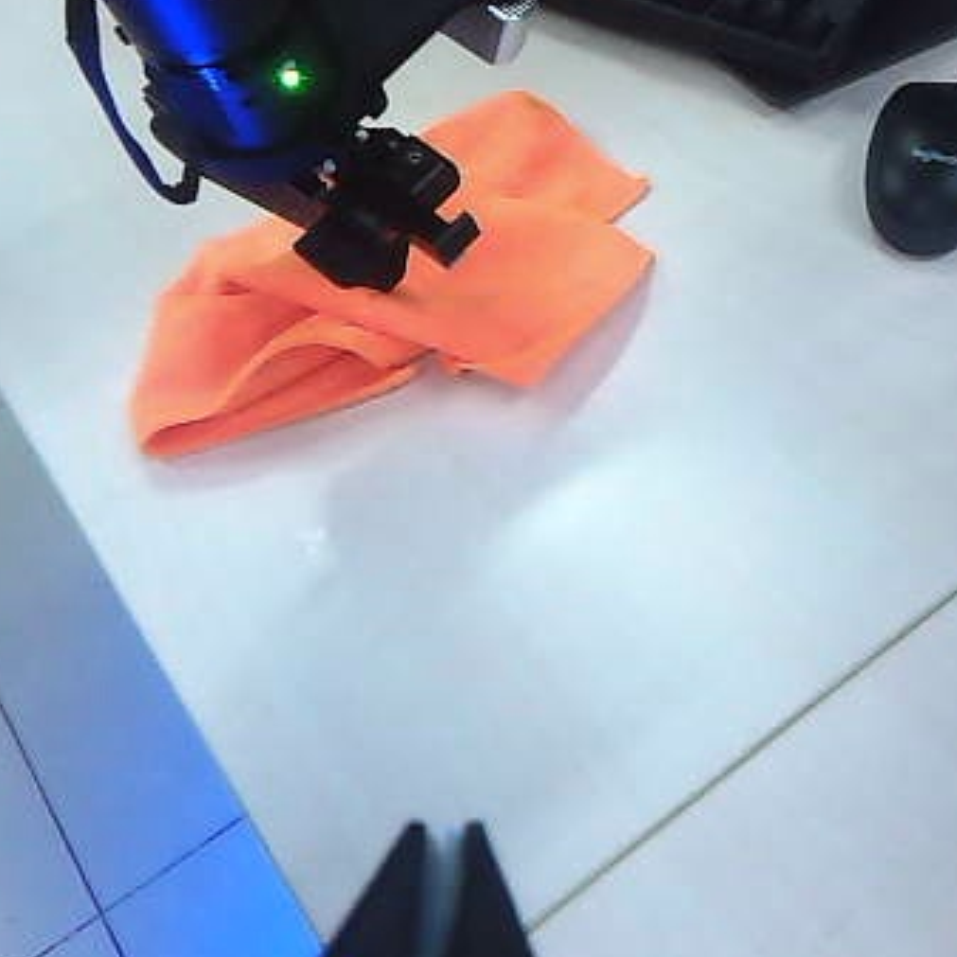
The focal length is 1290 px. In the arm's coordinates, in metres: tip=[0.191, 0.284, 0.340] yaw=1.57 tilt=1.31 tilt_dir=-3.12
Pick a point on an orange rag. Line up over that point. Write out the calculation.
Orange rag: pixel (256, 342)
Going straight down, the gripper lands: below the image
Error right in the image ≈ -0.136 m
Error up in the image ≈ 0.315 m
Image right, in the arm's axes = (cos(yaw), sin(yaw)) = (cos(1.57), sin(1.57)) = (0.001, 1.000)
Image up, in the arm's axes = (-sin(yaw), cos(yaw)) = (-1.000, 0.001)
Move = error right × image right + error up × image up = -0.136 × (0.001, 1.000) + 0.315 × (-1.000, 0.001) = (-0.315, -0.136) m
New position = tip + move = (0.191, 0.284) + (-0.315, -0.136) = (-0.124, 0.148) m
Distance to move = √((-0.315)² + (-0.136)²) = 0.343 m
Lined up already (within 0.02 m)? 0.343 ≥ 0.02, so no
